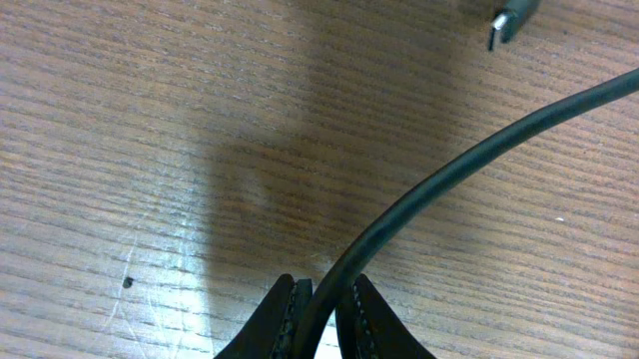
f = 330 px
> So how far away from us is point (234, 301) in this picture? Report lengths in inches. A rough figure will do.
about 4 in
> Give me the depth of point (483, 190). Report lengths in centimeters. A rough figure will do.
about 11 cm
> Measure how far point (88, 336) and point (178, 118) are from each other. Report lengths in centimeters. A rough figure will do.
about 8 cm
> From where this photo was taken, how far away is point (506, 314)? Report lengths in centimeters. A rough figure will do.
about 12 cm
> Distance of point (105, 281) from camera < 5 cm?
nope
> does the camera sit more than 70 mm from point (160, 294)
yep
